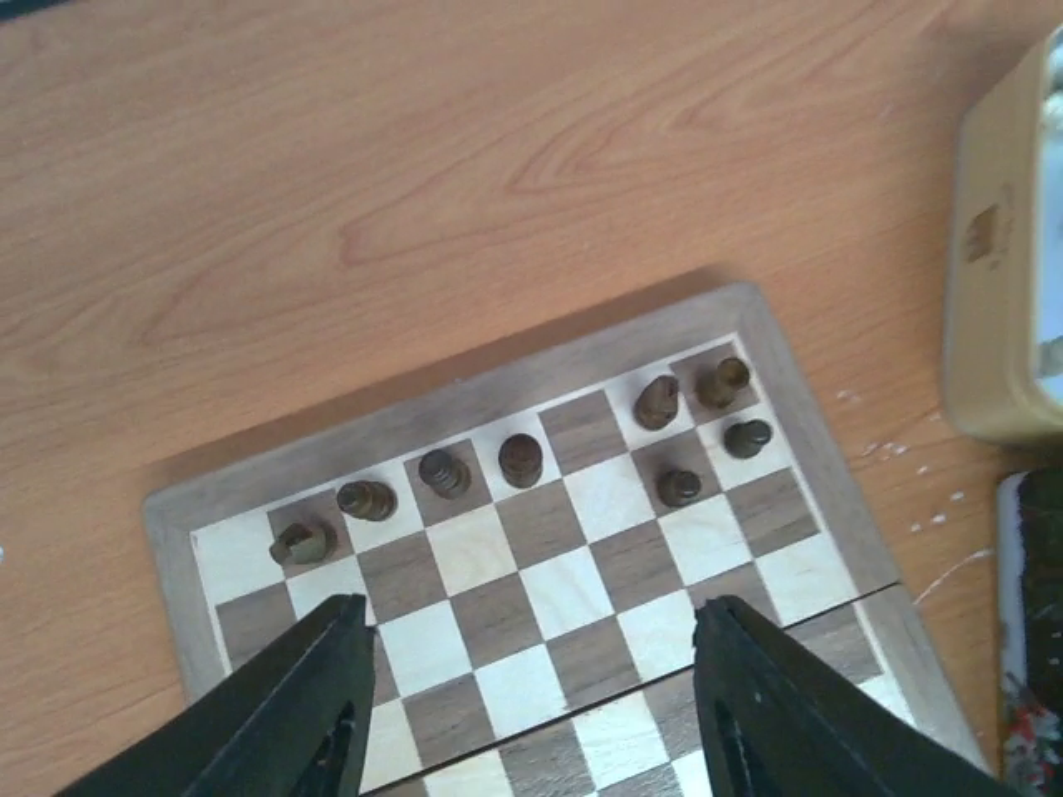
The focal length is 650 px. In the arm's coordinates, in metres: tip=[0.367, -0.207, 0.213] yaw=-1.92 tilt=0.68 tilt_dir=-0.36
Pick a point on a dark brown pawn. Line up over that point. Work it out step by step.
Dark brown pawn: at (522, 452)
Where the gripper would land: (532, 591)
Offset right in the picture ≈ -0.003 m
Offset up in the picture ≈ 0.050 m
Picture right, in the arm's axes = (cos(yaw), sin(yaw)) = (cos(-1.92), sin(-1.92)) = (-0.342, -0.940)
Picture up, in the arm's axes = (-sin(yaw), cos(yaw)) = (0.940, -0.342)
Move = offset right · picture right + offset up · picture up = -0.003 · (-0.342, -0.940) + 0.050 · (0.940, -0.342) = (0.048, -0.014) m
New position = tip + move = (0.367, -0.207) + (0.048, -0.014) = (0.415, -0.221) m
Distance to move = √(0.048² + (-0.014)²) = 0.050 m
Lined up to begin with (within 0.02 m)? 0.050 ≥ 0.02, so no
